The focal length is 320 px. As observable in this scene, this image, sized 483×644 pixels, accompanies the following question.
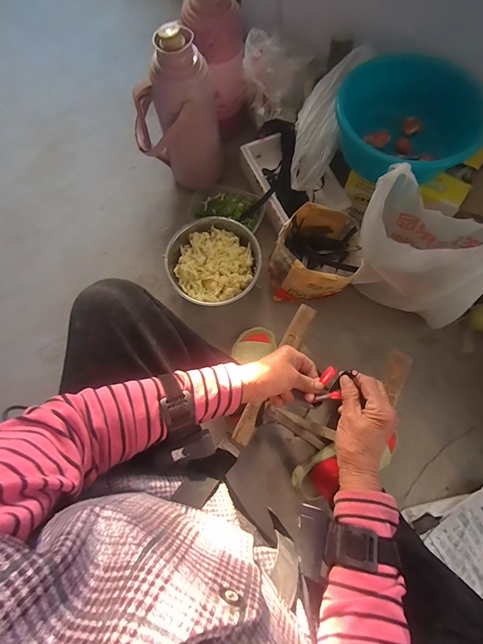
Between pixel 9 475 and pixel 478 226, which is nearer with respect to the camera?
pixel 9 475

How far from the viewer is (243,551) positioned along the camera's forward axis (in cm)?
28.0

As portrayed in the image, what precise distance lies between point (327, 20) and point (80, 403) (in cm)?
120.6

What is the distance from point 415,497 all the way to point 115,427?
2.355 ft

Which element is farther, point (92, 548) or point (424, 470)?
point (424, 470)

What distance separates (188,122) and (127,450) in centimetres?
71.7

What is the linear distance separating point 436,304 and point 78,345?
699 mm

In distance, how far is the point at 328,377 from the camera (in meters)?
0.46

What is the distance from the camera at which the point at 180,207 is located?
953mm

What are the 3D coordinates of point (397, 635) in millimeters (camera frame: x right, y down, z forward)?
(141, 283, 290)

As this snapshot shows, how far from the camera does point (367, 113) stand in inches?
29.45

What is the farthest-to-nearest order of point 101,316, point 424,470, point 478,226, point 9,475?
point 424,470 → point 478,226 → point 101,316 → point 9,475

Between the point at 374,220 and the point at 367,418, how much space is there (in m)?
0.41

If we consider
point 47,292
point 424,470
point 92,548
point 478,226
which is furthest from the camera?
point 47,292

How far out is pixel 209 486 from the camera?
1.203ft

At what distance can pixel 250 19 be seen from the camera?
99.3 centimetres

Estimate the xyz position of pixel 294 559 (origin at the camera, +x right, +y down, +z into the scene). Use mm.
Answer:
(58, 264, 357)

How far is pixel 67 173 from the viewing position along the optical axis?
3.388ft

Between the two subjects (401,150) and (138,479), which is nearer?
(138,479)

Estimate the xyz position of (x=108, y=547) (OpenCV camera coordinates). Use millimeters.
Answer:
(-81, 137, 196)

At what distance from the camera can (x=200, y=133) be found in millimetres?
797

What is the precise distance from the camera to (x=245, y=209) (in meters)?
0.91

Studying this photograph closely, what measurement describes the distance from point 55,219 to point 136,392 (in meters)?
0.77
